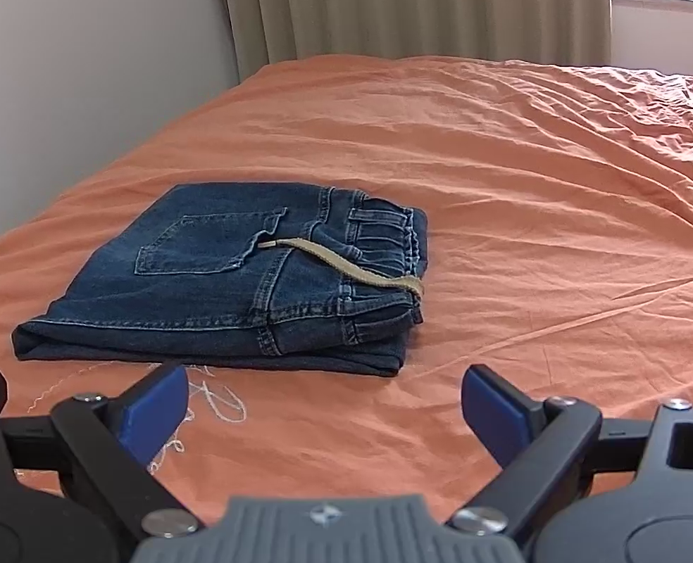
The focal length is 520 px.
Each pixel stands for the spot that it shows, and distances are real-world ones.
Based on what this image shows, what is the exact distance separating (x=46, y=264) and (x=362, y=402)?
406mm

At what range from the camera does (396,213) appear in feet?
1.597

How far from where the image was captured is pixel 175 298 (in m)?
0.416

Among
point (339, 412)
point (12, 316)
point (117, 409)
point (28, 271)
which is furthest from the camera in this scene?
point (28, 271)

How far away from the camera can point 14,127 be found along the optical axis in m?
1.015

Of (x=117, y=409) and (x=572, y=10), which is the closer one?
(x=117, y=409)

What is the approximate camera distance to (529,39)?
1.523 metres

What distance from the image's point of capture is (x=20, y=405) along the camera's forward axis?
14.11 inches

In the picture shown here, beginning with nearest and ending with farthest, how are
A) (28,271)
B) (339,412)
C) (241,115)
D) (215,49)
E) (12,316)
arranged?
(339,412), (12,316), (28,271), (241,115), (215,49)

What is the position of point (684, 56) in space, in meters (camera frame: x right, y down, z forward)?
(1.211, -0.762, 1.446)

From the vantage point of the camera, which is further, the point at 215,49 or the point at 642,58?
the point at 215,49

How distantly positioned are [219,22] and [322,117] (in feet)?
4.113

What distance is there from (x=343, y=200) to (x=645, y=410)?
335mm

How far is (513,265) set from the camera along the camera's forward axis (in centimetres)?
48.3

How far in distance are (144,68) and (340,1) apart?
71.2 centimetres

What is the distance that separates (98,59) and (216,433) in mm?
1282

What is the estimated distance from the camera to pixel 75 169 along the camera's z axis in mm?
1221

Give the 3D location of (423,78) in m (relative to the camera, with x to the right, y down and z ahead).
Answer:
(0.162, -0.416, 1.019)

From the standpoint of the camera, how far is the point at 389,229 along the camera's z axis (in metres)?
0.476

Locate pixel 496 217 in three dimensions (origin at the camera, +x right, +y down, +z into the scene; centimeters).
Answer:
(16.2, -6.7, 54.6)

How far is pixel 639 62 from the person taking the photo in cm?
151.2

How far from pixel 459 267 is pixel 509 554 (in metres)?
0.450
